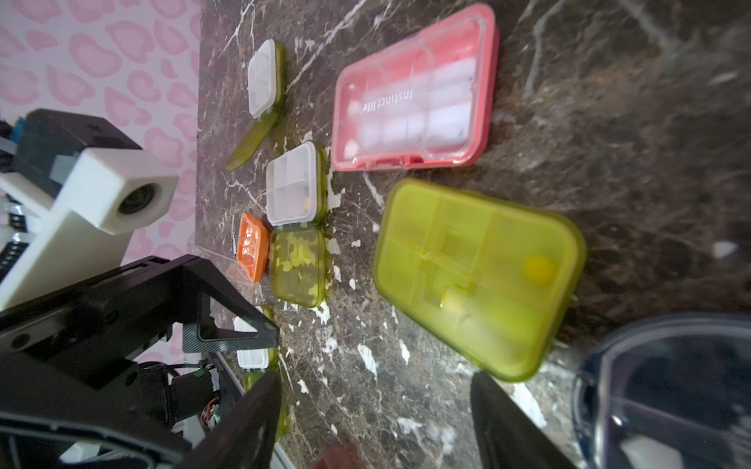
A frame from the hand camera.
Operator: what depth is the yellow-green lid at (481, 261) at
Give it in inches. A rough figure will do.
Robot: ~5 in.
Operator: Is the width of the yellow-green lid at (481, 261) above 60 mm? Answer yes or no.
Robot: Yes.
